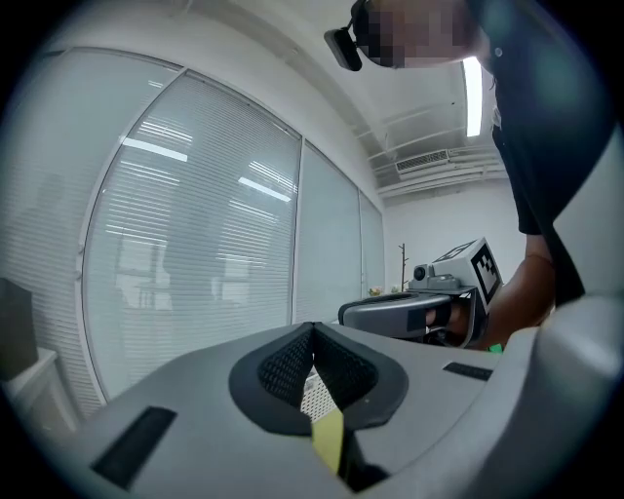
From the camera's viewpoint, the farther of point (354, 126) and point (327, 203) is point (354, 126).
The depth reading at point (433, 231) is 2.3 metres.
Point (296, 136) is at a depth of 1.1 metres.
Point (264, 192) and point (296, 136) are 0.7 metres apart.
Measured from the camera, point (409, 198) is 2.7 metres away.
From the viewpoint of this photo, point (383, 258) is 2.6 metres away.
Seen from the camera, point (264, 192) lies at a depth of 0.9 metres.
